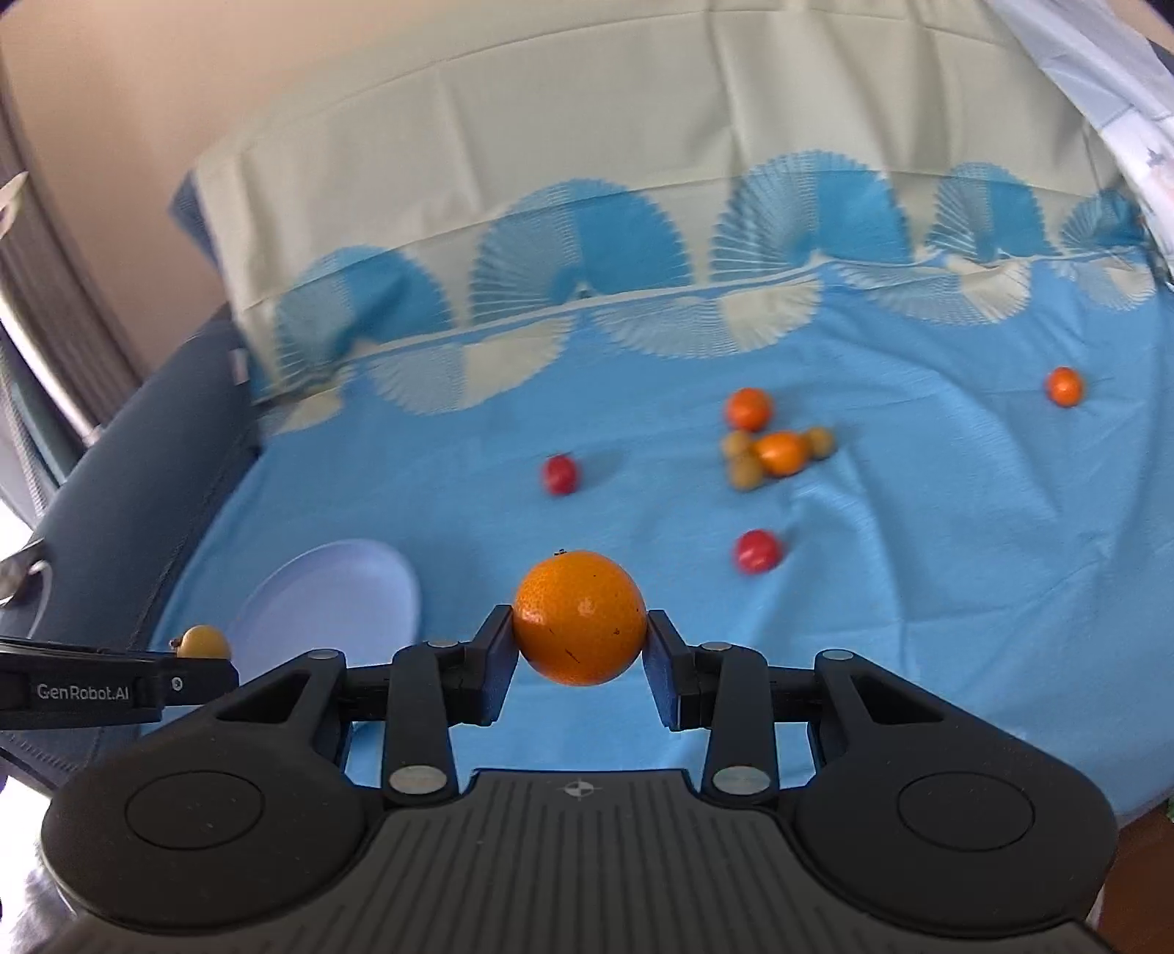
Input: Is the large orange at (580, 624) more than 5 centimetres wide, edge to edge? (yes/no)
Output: No
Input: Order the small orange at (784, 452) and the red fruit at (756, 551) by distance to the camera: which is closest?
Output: red fruit
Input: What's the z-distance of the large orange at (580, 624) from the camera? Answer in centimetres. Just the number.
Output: 12.1
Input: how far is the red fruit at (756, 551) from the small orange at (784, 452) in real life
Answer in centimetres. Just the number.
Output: 9.1
